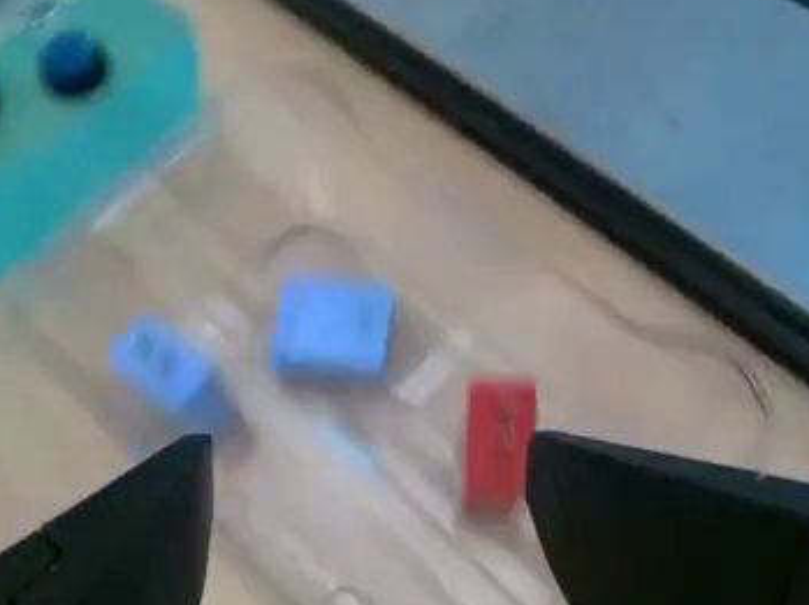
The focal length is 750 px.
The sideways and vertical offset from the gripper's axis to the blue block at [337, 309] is 2 mm right and 60 mm down.
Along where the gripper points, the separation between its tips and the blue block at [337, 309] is 250 mm.
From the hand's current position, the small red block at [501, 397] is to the right.
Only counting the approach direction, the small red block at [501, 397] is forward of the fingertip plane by 183 mm.
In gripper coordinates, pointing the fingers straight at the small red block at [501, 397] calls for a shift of 67 mm right and 75 mm down.
